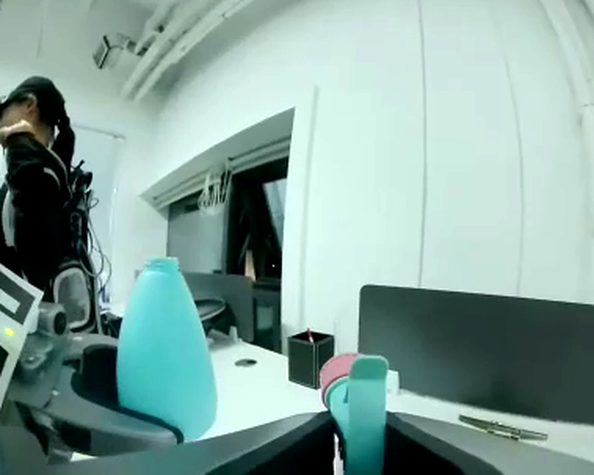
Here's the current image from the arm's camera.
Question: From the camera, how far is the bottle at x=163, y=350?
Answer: It's 0.15 meters away.

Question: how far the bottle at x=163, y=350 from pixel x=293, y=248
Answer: ~0.82 meters

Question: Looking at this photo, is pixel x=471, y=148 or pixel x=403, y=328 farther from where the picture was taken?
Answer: It would be pixel x=471, y=148.

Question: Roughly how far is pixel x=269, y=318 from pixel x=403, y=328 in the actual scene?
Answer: Close to 1.16 meters.

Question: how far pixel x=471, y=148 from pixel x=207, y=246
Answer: Looks like 1.95 meters.

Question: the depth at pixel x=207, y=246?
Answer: It's roughly 2.04 meters from the lens.

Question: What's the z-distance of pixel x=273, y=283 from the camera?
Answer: About 1.50 meters.

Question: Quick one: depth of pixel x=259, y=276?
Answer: The camera is 1.75 meters from pixel x=259, y=276.

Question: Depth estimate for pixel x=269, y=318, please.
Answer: Maybe 1.47 meters.

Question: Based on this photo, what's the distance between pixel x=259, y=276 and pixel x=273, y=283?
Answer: Somewhere around 0.28 meters.

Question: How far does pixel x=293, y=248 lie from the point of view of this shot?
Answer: Its depth is about 0.97 meters.

